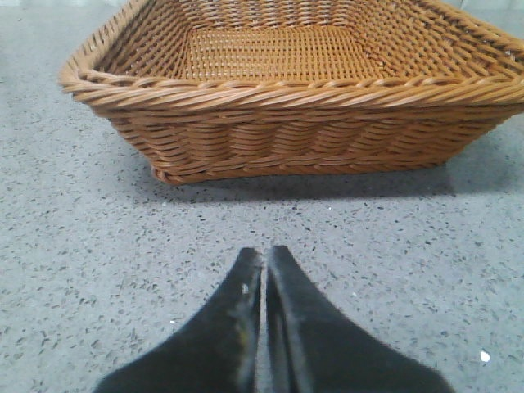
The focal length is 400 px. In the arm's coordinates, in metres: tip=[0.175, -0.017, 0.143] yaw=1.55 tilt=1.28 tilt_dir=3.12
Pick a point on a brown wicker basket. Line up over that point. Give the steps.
Brown wicker basket: at (303, 115)
Going straight down, the gripper lands at: (255, 370)
Error right in the picture ≈ 0.018 m
Error up in the picture ≈ 0.090 m
Picture right, in the arm's axes = (cos(yaw), sin(yaw)) = (cos(1.55), sin(1.55)) = (0.021, 1.000)
Picture up, in the arm's axes = (-sin(yaw), cos(yaw)) = (-1.000, 0.021)
Move = error right × picture right + error up × picture up = 0.018 × (0.021, 1.000) + 0.090 × (-1.000, 0.021) = (-0.090, 0.020) m
Goal = tip + move = (0.175, -0.017) + (-0.090, 0.020) = (0.085, 0.003) m
Distance to move = √((-0.090)² + 0.020²) = 0.092 m
Already lined up (within 0.02 m)? 0.092 ≥ 0.02, so no
